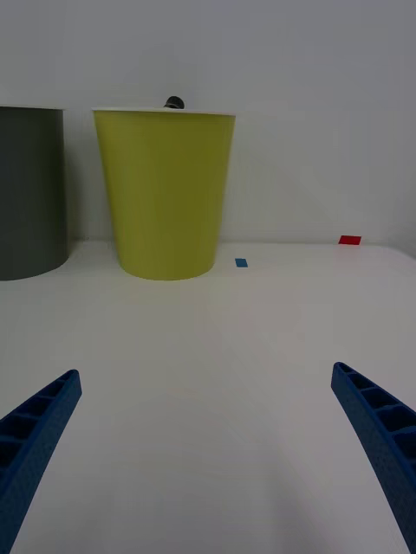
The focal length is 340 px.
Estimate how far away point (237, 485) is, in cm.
22.5
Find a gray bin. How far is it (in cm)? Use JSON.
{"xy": [32, 193], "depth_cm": 45.4}
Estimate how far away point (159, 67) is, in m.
0.536
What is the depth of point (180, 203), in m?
0.455
